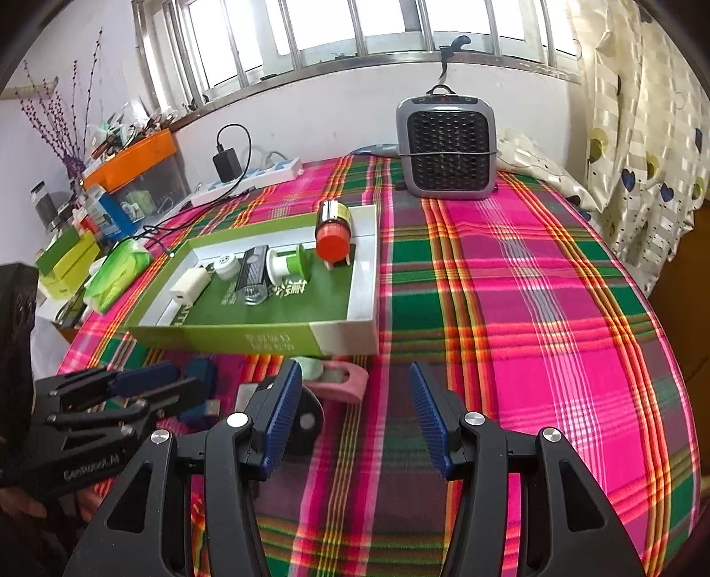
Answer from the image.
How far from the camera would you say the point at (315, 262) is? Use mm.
~258 mm

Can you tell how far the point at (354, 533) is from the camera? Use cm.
~9.9 cm

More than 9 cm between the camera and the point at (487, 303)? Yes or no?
Yes

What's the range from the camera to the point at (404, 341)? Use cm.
~17.9 cm

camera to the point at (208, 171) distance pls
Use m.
~0.602 m

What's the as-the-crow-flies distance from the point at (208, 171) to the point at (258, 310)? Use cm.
~59.6 cm

